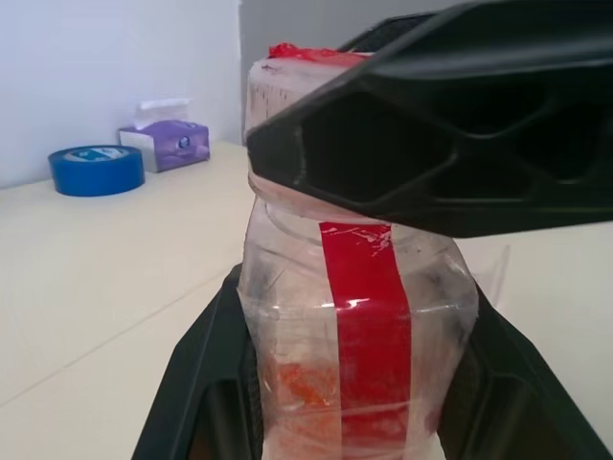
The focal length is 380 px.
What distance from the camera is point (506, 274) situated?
0.351 metres

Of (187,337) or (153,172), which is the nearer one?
(187,337)

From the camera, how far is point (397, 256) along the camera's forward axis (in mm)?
62

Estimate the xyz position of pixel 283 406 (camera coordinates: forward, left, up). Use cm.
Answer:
(6.6, 0.4, -3.1)

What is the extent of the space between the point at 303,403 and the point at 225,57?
820 mm

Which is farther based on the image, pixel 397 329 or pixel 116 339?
pixel 116 339

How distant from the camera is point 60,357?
240mm

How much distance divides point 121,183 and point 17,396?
1.175ft

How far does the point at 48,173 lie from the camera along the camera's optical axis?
1.816 ft

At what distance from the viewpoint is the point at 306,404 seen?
6.4 cm

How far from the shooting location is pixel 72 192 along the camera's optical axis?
50.0 cm

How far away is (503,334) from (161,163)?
0.615 m

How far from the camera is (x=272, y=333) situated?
0.061m

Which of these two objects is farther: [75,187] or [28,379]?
[75,187]

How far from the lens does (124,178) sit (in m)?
0.524

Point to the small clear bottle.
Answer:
(359, 287)

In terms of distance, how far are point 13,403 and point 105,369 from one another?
1.83 inches

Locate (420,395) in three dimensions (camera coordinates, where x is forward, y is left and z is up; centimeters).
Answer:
(6.3, -1.9, -2.8)
